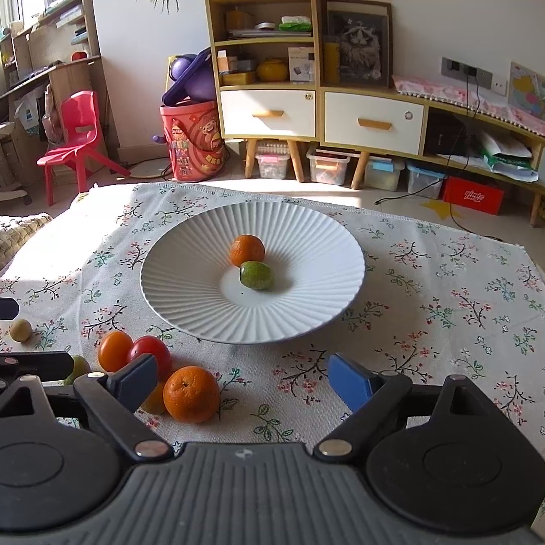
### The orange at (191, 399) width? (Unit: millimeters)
41 millimeters wide.

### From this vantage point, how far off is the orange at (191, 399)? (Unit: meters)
0.200 meters, roughly.

